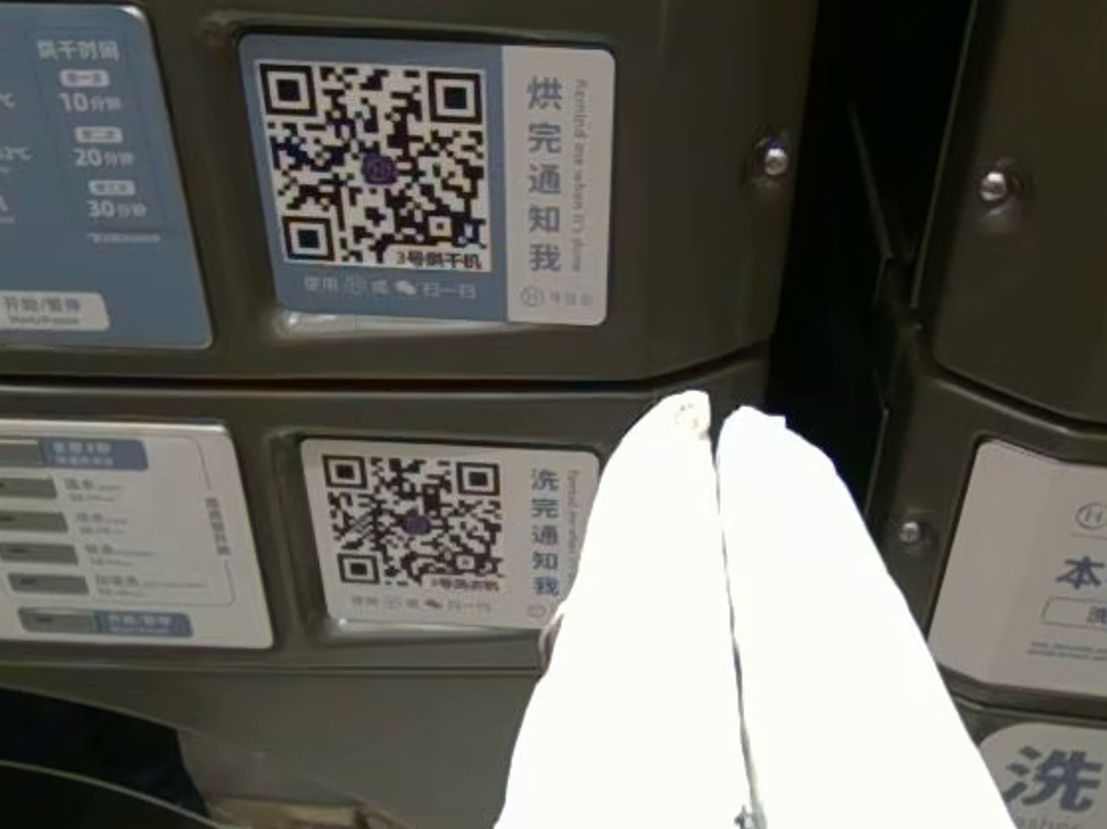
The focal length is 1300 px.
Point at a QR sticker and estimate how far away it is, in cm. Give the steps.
Location: (377, 127)
Opposite edges: (268, 167), (489, 167)
Size in the image = 489 − 268 = 221 px
Physical size ≈ 6.1 cm
Depth = focal length × physical size ÷ size in the image = 1300 × 6.1 ÷ 221 = 35.9 cm
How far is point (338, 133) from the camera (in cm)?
35.5
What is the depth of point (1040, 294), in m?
0.384
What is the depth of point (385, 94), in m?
0.347
